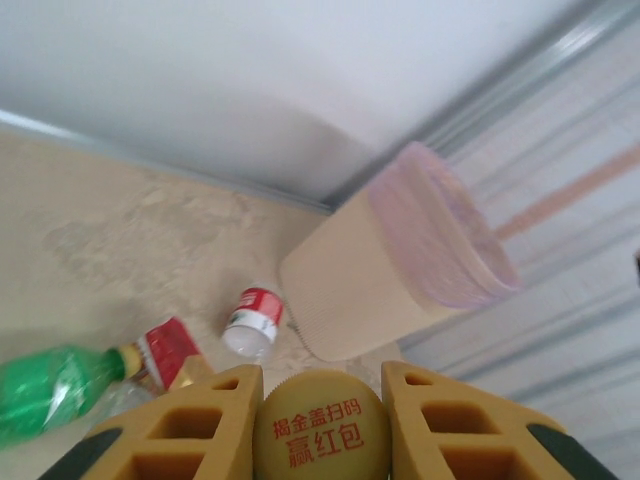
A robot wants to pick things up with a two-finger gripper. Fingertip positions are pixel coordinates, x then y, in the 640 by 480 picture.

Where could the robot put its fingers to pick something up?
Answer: [[225, 306], [276, 341]]

